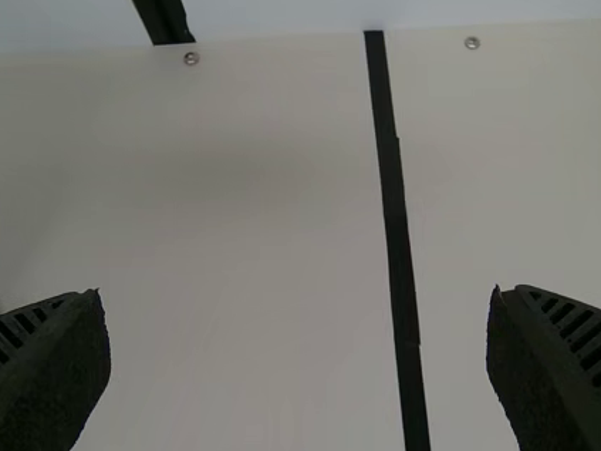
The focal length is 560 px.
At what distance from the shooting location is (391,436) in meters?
0.385

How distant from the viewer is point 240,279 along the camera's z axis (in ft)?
1.440

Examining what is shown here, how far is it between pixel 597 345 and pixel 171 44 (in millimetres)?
514

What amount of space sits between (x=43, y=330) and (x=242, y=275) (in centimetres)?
34.2

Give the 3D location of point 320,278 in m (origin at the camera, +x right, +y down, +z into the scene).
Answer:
(0.016, 0.041, 0.435)

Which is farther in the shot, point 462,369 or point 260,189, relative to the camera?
point 260,189

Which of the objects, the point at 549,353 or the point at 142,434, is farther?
the point at 142,434

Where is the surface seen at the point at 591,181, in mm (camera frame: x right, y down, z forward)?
(242, -37, 451)

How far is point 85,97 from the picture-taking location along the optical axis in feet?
1.700

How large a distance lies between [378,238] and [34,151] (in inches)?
12.00

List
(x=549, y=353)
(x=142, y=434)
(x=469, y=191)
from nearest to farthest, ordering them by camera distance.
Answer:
1. (x=549, y=353)
2. (x=142, y=434)
3. (x=469, y=191)

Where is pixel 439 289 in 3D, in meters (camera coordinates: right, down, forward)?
(0.108, 0.050, 0.424)

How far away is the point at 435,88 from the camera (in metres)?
0.496

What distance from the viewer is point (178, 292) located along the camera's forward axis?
1.441 ft

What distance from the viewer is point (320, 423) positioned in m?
0.392

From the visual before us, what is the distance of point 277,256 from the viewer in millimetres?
444

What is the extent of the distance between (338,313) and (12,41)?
1.262 ft

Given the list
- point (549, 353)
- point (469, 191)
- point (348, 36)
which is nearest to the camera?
point (549, 353)

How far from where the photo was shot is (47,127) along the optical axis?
1.668 ft

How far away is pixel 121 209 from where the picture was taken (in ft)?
1.545

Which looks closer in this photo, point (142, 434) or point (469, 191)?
point (142, 434)

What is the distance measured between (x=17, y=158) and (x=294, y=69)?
252 millimetres

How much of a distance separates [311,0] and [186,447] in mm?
374
